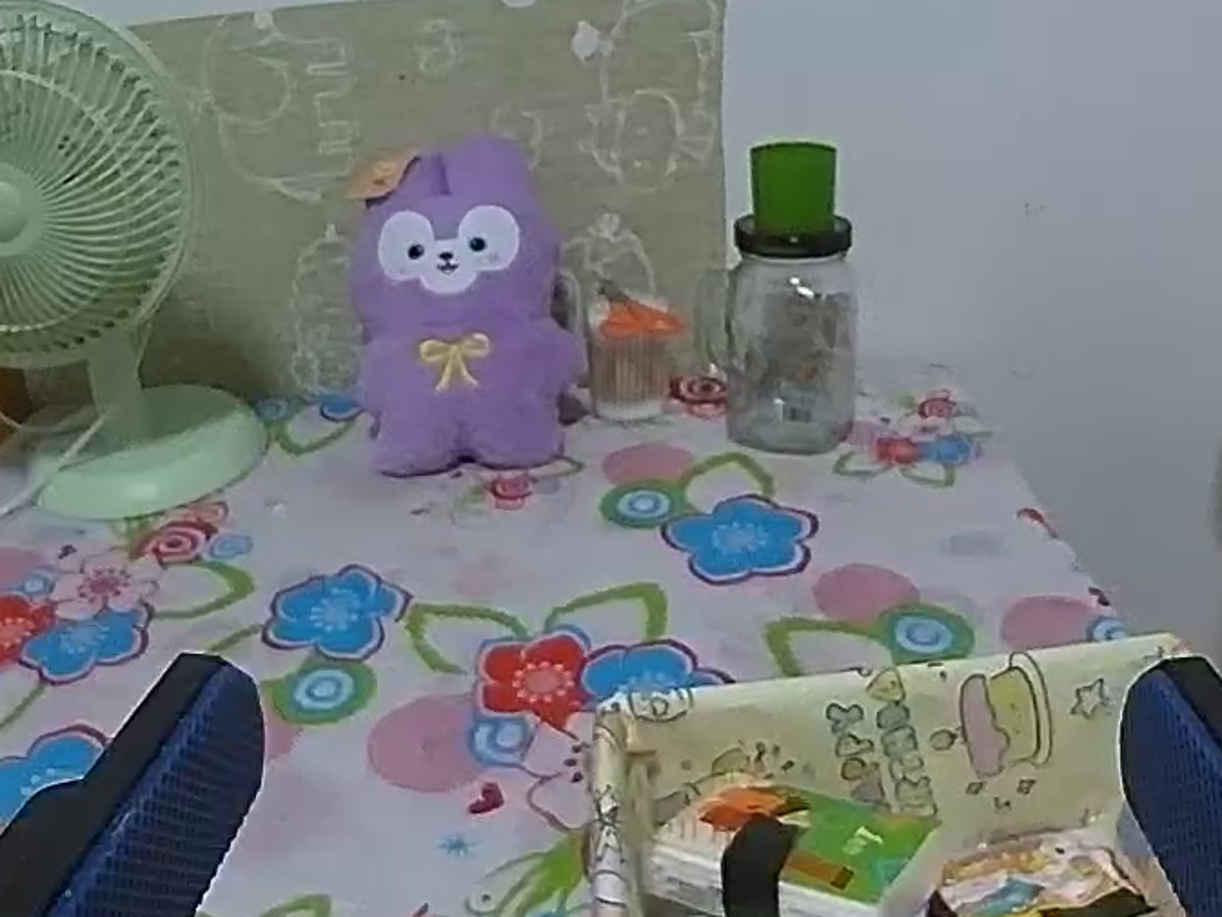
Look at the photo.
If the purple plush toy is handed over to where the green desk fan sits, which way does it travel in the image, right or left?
left
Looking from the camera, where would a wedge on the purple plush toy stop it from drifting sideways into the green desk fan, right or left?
left
